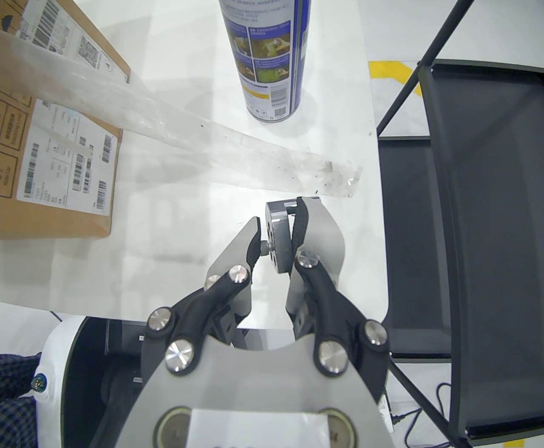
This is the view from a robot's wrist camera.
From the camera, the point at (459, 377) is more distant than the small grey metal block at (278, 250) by 20.0 centimeters.
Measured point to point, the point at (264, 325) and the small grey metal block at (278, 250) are 13.0 centimeters apart.
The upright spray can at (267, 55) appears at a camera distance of 14.5 centimeters.
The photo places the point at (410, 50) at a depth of 81.8 centimeters.
